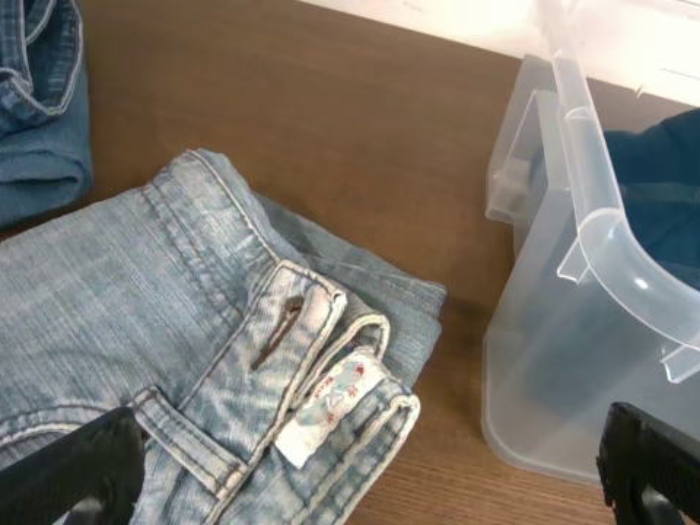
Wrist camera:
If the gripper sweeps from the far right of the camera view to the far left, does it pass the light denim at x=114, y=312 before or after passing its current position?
after
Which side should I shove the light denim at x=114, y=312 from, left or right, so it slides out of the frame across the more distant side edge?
left
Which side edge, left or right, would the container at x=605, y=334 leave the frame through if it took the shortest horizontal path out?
right
